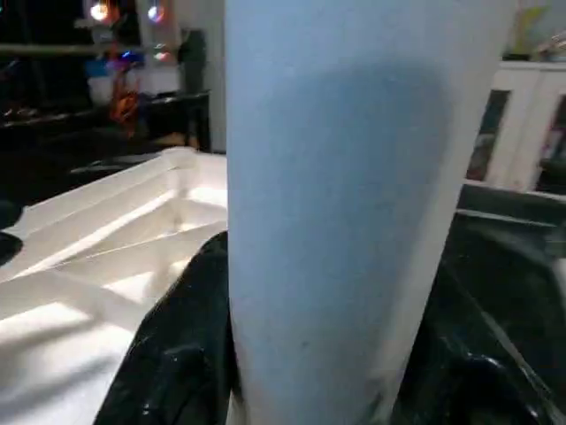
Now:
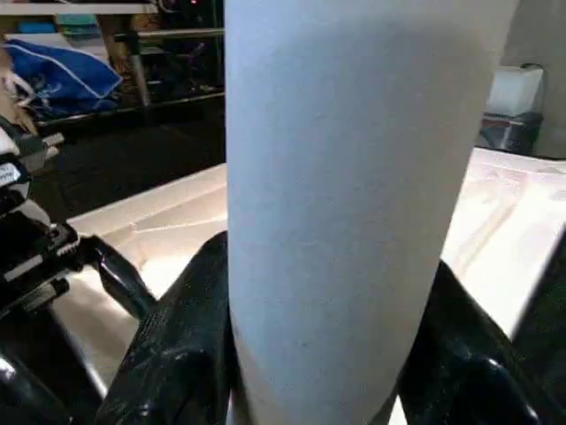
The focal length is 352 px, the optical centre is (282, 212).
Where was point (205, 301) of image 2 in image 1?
on the gripper
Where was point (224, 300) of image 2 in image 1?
on the gripper
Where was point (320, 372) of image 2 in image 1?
moved
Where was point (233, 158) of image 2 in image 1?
moved
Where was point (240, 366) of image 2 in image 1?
on the gripper
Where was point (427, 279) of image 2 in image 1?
on the gripper
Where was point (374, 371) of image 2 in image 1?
on the gripper
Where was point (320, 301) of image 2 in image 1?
moved
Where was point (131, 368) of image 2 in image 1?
on the gripper
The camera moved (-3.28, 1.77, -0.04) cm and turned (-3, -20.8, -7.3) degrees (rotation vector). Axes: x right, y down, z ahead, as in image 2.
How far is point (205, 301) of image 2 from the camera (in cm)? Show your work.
Match in image 1: it moves with the camera, so can't triangulate
Estimated depth ≈ 6.8 cm
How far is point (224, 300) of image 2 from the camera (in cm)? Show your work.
Match in image 1: it moves with the camera, so can't triangulate
Estimated depth ≈ 7.0 cm
